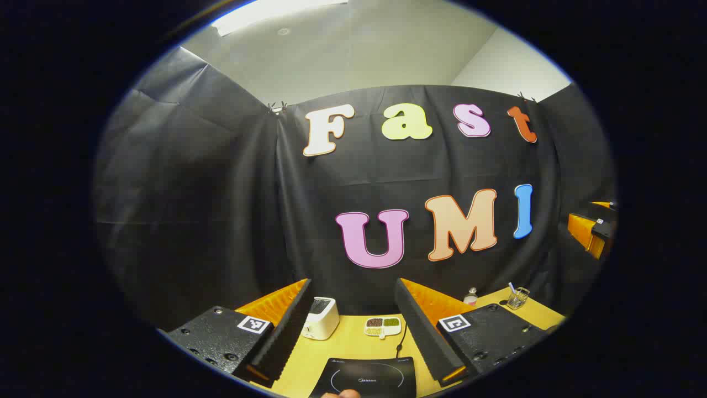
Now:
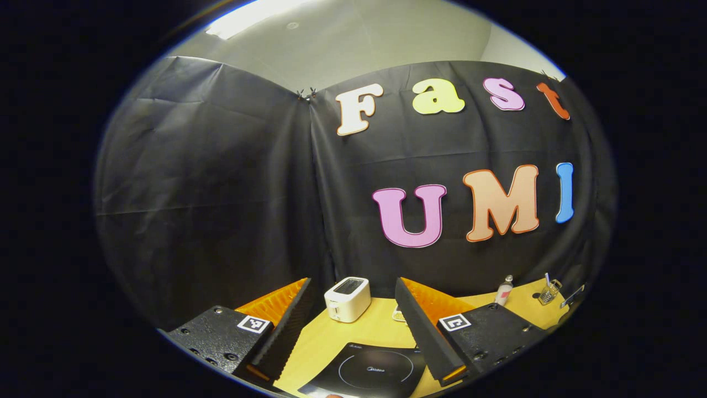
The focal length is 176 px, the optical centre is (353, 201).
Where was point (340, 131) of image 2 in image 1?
[306, 152]
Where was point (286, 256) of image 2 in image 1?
[250, 278]
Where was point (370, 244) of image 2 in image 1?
[333, 266]
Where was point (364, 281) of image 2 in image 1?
[331, 300]
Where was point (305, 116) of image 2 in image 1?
[272, 132]
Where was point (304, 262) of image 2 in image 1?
[269, 283]
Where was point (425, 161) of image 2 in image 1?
[389, 186]
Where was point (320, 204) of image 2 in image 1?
[281, 224]
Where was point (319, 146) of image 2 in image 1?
[283, 166]
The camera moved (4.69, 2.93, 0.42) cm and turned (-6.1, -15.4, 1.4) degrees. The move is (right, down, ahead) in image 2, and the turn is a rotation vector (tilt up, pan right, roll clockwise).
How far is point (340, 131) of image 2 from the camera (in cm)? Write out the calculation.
Same point in image 1: (306, 152)
Lens distortion: too large to triangulate
Estimated depth ≈ 81.8 cm
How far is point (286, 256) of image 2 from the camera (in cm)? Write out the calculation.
Same point in image 1: (250, 278)
Lens distortion: too large to triangulate
Estimated depth ≈ 66.6 cm
